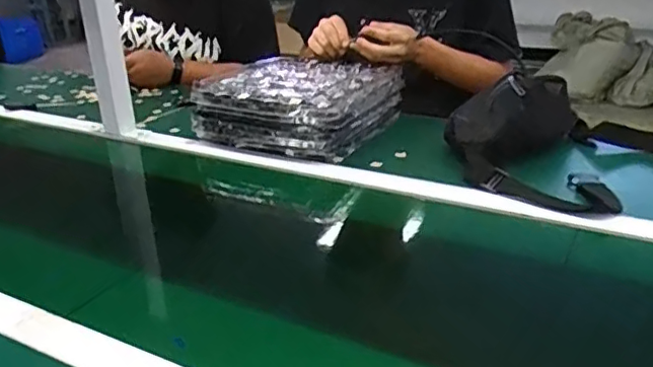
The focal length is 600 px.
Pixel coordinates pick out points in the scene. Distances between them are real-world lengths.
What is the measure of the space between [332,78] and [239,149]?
0.197m

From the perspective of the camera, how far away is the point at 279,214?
101.2 centimetres

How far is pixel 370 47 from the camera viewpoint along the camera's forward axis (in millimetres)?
1084

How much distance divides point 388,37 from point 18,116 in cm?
83.9

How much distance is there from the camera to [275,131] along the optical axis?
935 mm

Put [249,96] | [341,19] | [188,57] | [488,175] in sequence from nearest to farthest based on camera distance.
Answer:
[488,175] < [249,96] < [341,19] < [188,57]

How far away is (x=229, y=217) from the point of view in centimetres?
106.5

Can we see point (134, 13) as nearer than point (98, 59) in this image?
No

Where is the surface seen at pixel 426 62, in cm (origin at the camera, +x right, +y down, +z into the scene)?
(19.7, -24.0, 118.7)

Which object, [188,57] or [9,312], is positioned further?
[188,57]

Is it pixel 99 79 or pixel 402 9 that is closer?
pixel 99 79

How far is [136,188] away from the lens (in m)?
1.100

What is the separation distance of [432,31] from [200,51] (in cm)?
55.4

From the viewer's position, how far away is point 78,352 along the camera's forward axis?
0.558 meters

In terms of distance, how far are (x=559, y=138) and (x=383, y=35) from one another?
347mm

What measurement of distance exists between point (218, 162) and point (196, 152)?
41 millimetres

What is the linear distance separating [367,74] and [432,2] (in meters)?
0.280

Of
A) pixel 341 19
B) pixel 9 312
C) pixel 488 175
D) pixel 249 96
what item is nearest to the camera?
pixel 9 312

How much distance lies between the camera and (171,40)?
1.447 m

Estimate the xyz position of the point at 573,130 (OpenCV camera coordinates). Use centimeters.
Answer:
(40.5, -8.7, 98.4)

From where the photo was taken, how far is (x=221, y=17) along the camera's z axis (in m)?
1.403

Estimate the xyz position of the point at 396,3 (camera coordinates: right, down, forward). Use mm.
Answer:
(144, -368, 1228)

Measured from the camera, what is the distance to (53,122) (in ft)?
4.389
